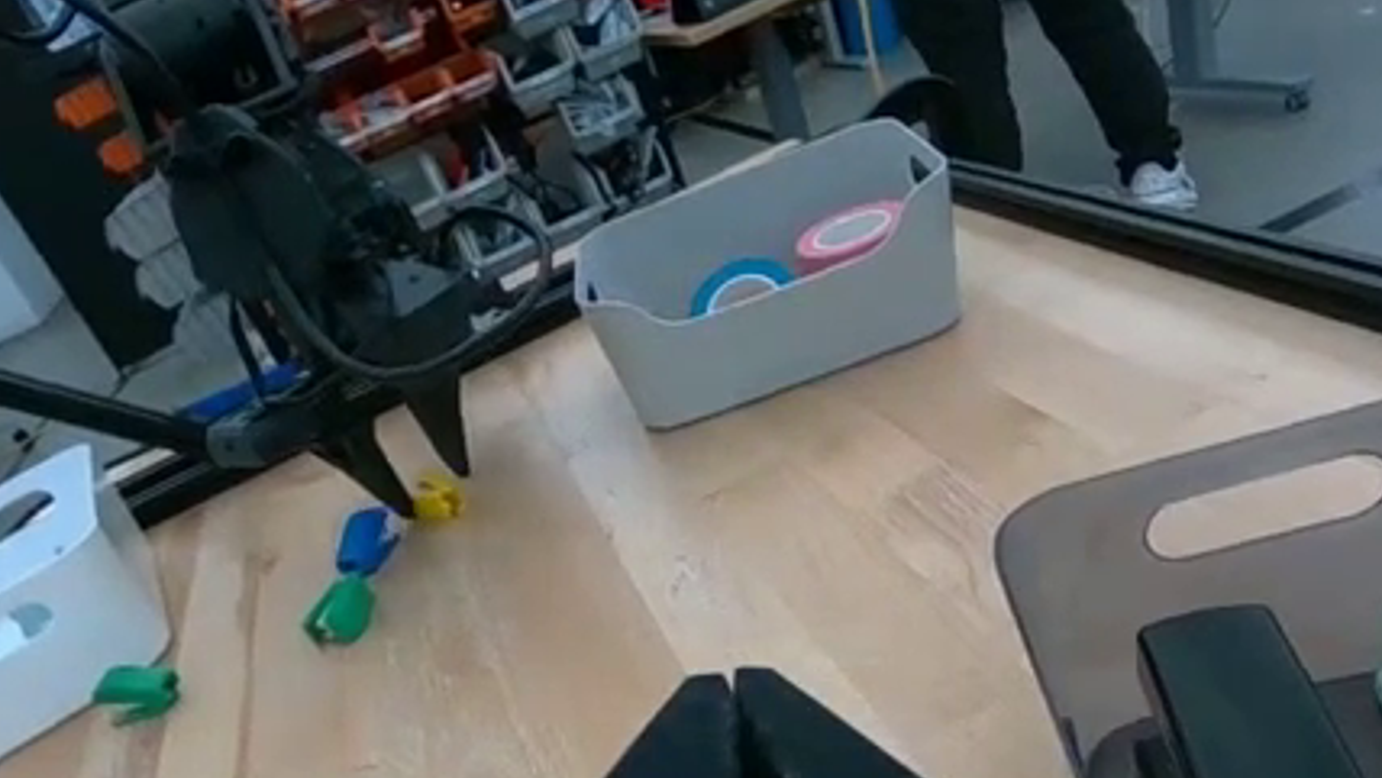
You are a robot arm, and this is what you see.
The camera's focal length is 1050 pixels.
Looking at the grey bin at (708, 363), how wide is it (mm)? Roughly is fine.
181 mm
